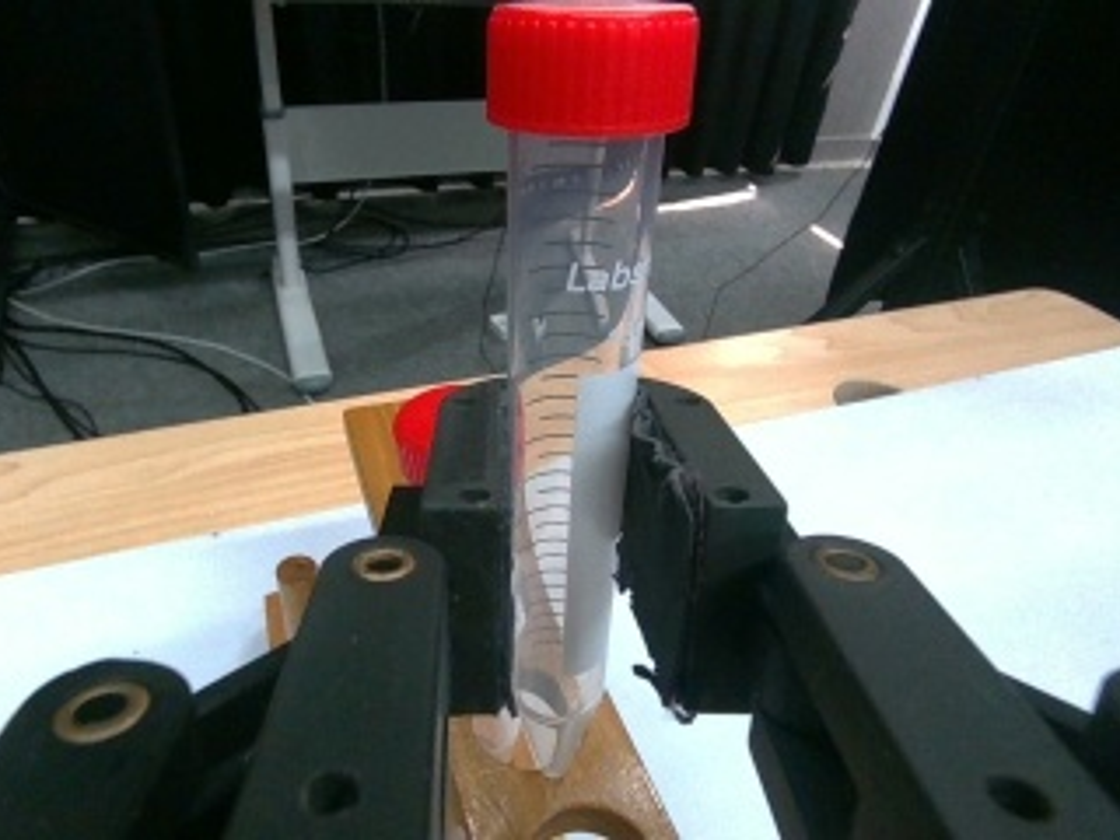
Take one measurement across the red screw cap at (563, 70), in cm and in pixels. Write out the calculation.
Real span ≈ 2.0 cm
Edges: (488, 70), (694, 70)
Apparent span = 694 − 488 = 206 px
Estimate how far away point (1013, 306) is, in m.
0.53
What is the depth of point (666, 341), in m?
1.60
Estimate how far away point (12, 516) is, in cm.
31.5
